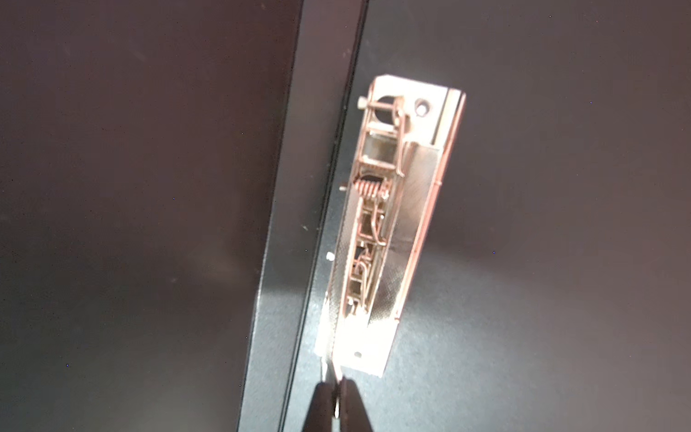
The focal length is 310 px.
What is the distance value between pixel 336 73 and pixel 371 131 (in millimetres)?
21

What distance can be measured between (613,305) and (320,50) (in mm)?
125

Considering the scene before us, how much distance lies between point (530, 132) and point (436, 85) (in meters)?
0.032

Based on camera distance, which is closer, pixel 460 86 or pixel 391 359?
pixel 460 86

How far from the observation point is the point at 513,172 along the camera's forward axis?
101 mm

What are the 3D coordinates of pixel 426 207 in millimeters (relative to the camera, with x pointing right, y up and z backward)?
(26, 2, -102)

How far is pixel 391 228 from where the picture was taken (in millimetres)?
104

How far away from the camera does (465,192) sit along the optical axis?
0.103 meters

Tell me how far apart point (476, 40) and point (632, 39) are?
0.136 feet

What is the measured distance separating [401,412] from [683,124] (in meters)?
0.128

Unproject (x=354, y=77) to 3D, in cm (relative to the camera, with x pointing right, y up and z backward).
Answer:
(0.2, 4.1, -9.9)

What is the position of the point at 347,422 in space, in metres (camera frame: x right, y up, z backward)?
(0.000, -0.046, -0.073)

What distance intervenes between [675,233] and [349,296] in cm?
10.4

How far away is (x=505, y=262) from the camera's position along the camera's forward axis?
107mm

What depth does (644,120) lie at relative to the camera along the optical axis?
0.094 m

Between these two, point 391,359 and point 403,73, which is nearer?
point 403,73

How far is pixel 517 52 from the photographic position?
9.3cm

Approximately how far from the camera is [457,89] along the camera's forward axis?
0.095m

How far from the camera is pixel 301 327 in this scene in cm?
12.0

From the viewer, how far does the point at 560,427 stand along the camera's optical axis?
119 millimetres
